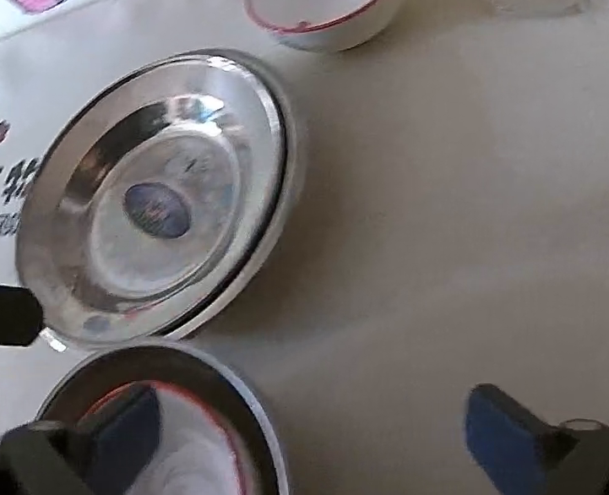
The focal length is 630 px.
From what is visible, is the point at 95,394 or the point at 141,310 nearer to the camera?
the point at 95,394

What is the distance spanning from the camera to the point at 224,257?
273 mm

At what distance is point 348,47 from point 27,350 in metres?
0.24

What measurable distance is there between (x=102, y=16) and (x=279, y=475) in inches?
15.43

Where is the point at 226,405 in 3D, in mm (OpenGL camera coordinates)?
(-26, -52, -203)

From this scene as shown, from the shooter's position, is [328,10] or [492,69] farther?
[328,10]

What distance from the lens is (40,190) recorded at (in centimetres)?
32.9

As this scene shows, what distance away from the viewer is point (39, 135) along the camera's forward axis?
0.41 meters

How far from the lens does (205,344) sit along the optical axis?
0.908 feet

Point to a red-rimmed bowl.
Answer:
(187,490)

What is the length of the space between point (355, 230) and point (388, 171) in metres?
0.03

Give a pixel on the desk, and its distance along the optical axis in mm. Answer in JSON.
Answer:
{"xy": [601, 291], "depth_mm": 214}

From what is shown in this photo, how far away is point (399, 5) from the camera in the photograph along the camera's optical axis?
0.962 feet

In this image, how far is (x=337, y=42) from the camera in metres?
0.30

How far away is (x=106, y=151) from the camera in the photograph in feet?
1.11

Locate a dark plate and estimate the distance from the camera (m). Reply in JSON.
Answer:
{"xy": [259, 418], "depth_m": 0.189}

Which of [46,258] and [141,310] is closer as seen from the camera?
[141,310]

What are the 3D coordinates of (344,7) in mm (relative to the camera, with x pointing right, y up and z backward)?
(21, 129, -318)

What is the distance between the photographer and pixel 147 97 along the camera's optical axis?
332 mm

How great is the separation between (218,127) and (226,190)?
3.6cm
